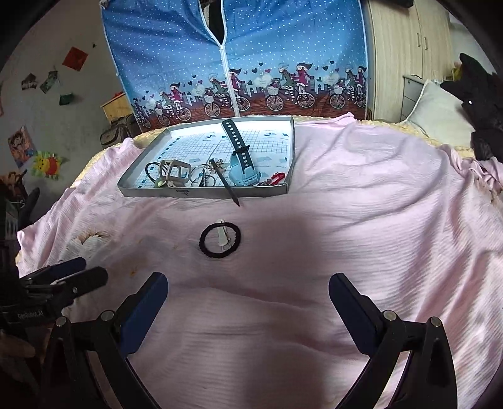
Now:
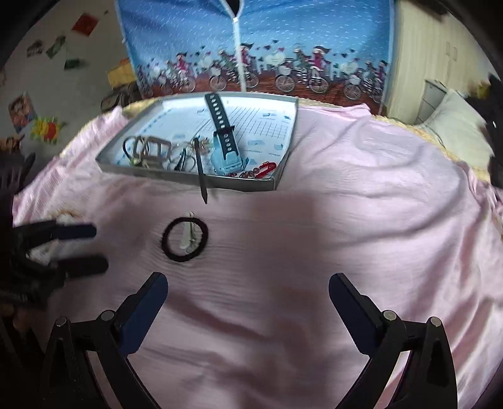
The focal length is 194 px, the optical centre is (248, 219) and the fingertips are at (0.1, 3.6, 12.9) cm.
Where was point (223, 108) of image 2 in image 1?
[238, 130]
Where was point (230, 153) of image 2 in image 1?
[247, 168]
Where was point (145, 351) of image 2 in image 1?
[196, 335]
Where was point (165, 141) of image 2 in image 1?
[186, 164]
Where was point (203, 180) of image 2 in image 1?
[231, 191]
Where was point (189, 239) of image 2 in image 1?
[225, 239]
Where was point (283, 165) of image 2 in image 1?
[291, 174]
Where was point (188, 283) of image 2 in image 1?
[229, 273]
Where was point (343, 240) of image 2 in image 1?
[348, 222]
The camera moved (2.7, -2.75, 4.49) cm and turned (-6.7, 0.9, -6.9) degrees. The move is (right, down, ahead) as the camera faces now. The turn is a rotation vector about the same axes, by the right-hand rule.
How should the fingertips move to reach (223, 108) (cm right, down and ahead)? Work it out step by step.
Same point in image 1: (238, 130)
Lens distortion: too large to triangulate
Depth by eye: about 19.6 cm
Right of the camera: about -2.9 cm
Down from the camera: about -12.8 cm
From the fingertips = (right, down, depth) - fingertips = (-2.9, -12.8, 19.6) - (0.1, 3.6, 12.9) = (-3.0, -16.4, 6.7) cm
Between the fingers? no
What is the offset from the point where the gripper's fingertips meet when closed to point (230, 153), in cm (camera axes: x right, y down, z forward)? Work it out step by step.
Same point in image 1: (247, 168)
Lens distortion: small
Without the rotation = (247, 168) rotated by (6.7, -0.9, 6.9) degrees = (252, 143)
Shift in x = 252 - 230 = 22 px
Pixels from centre = 252 - 248 = 4 px
Depth = (focal length * move right - pixels from centre * move ahead) / shift = (194 * 2.7 - 4 * 4.49) / 22 = (523.8 - 17.96) / 22 = 505.84 / 22 = 23.0 cm
Right of the camera: about -2.3 cm
Down from the camera: about -8.1 cm
From the fingertips = (right, down, depth) - fingertips = (-2.3, -8.1, 23.0) - (0.1, 3.6, 12.9) = (-2.4, -11.7, 10.1) cm
Between the fingers? no
